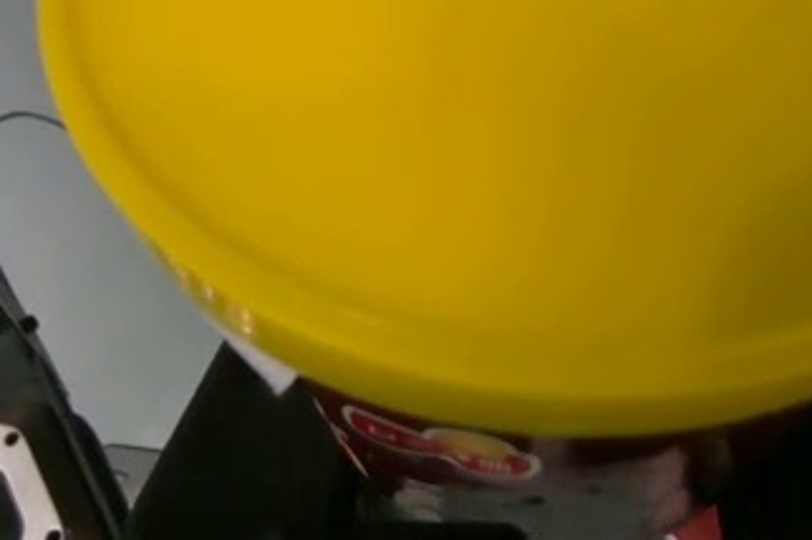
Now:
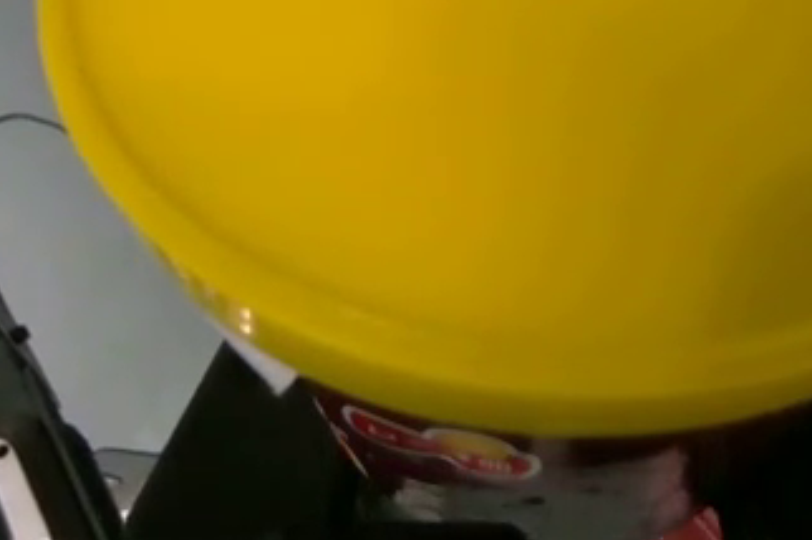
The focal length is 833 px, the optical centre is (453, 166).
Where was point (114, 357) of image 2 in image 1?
[119, 353]
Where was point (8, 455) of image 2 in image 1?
[19, 442]
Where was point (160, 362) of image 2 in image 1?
[164, 358]
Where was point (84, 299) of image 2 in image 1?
[89, 295]
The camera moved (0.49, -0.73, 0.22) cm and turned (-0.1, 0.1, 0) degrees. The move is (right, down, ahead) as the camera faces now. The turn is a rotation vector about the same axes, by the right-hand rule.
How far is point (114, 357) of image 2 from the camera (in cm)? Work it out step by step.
Match in image 1: (119, 353)
Lens distortion: small
Without the rotation = (119, 353) rotated by (0.1, -0.1, 0) degrees = (117, 352)
Shift in y = 352 - 357 = -5 px, too small to triangulate
Estimated depth: about 126.4 cm
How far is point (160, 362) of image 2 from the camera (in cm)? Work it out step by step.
Match in image 1: (164, 358)
Lens distortion: small
Without the rotation = (164, 358) rotated by (0.1, -0.1, 0) degrees = (162, 357)
Shift in y = 357 - 362 = -5 px, too small to triangulate
Estimated depth: about 124.7 cm
